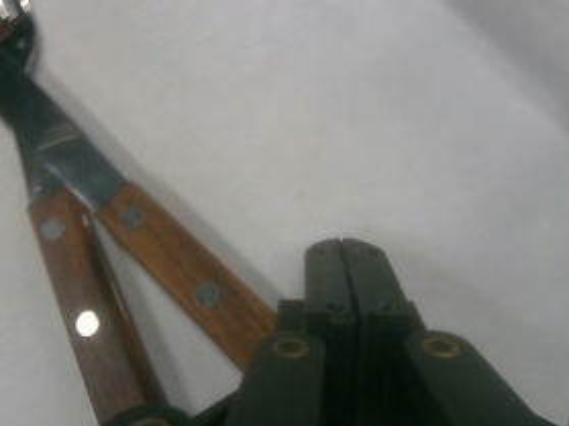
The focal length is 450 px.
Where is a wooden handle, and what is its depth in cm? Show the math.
Position in the image: (117, 371)
Edges: (62, 314), (119, 293)
Apparent size = √((119 - 62)² + (314 - 293)²) = 61 px
True size ≈ 1.2 cm
Distance = focal length × true size / apparent size = 450 × 1.2 / 61 = 8.9 cm
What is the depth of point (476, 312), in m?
0.108
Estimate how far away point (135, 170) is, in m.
0.125
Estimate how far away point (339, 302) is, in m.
0.077
